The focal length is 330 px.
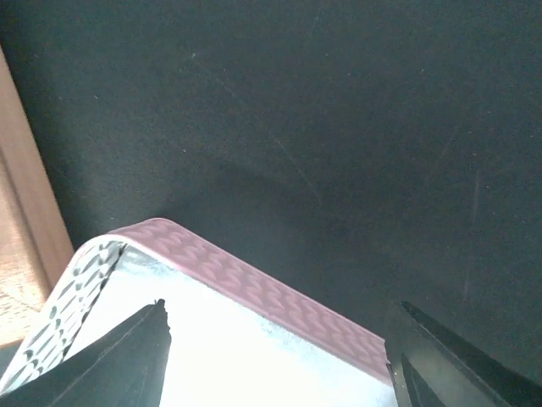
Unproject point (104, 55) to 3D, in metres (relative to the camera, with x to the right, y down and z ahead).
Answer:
(-0.072, -0.066, 0.145)

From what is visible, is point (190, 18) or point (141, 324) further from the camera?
point (190, 18)

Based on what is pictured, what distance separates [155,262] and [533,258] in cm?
17.5

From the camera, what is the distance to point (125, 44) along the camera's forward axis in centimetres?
14.5

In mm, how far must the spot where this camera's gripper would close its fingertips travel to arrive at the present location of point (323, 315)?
54

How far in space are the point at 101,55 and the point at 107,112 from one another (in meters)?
0.025

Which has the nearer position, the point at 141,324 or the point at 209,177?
the point at 141,324

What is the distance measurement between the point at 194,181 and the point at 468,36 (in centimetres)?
14.0

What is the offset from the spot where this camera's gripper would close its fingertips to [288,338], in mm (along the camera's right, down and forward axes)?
(7, 28, 55)

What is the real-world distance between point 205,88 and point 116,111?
4.1 centimetres

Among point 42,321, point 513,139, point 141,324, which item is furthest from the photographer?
point 513,139

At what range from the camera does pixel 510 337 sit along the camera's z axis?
155 mm

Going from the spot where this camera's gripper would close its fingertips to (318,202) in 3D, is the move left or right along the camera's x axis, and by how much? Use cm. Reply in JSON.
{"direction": "right", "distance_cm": 2.0}

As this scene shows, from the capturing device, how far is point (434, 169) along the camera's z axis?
15.1 cm

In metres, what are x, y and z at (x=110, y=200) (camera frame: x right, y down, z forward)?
(-0.071, -0.002, 0.148)

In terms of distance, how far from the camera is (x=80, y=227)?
0.487 feet

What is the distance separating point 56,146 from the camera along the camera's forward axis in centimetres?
14.7

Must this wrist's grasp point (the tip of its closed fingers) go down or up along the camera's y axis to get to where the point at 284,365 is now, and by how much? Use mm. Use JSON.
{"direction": "down", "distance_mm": 40}

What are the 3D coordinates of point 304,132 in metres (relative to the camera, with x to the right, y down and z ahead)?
(0.017, -0.032, 0.149)

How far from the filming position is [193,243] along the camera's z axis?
131 millimetres

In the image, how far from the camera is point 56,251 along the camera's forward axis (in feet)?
0.447

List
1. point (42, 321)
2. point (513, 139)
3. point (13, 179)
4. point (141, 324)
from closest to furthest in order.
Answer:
point (141, 324), point (42, 321), point (13, 179), point (513, 139)

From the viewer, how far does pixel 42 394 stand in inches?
2.02

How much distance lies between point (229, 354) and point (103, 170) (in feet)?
0.330

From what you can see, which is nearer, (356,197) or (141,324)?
(141,324)

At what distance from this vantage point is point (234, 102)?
5.80 inches

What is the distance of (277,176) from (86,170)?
8.5 centimetres
